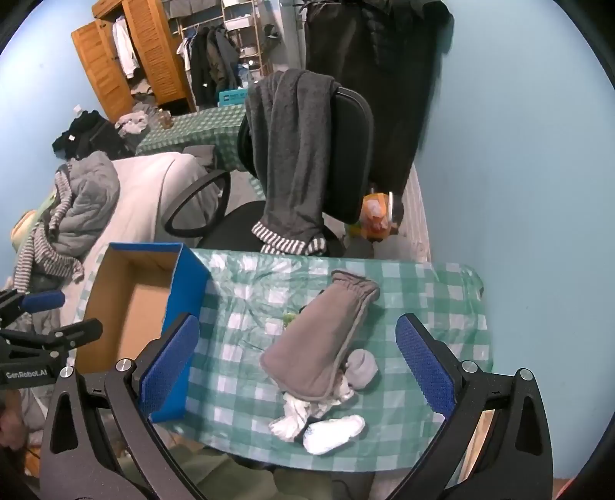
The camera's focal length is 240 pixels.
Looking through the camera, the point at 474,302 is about 360 millimeters away.
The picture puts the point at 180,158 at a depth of 1179 millimeters.
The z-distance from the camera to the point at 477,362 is 305 millimeters.
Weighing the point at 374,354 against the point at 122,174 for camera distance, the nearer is the point at 374,354.
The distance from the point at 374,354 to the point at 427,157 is 797 millimeters.
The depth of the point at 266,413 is 320 millimeters.
